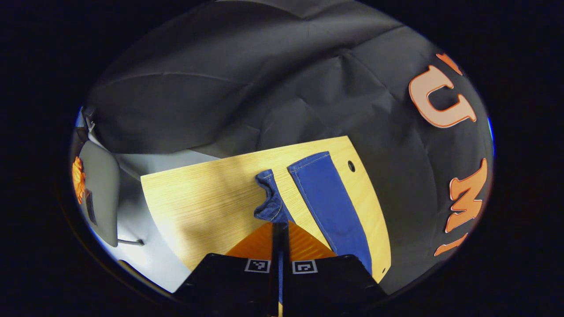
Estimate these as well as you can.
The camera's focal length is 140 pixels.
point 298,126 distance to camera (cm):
72.6
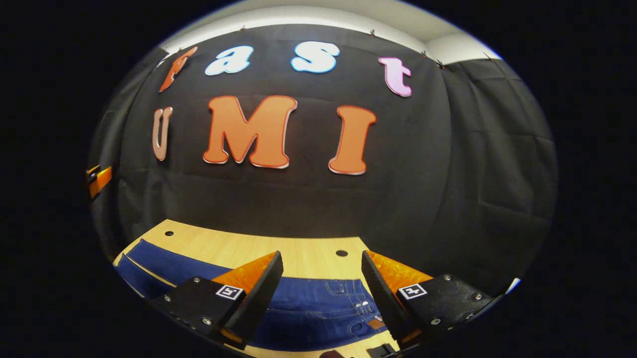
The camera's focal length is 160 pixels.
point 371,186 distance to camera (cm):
67.0
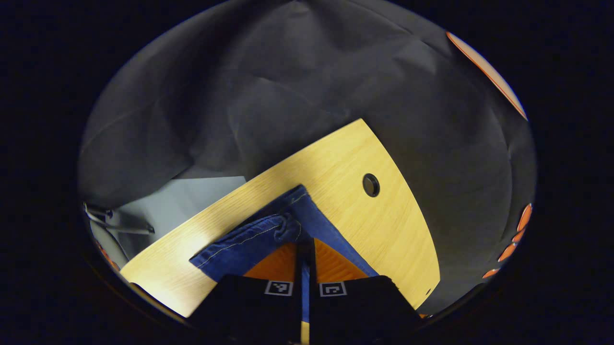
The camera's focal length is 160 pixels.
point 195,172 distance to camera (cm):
70.6
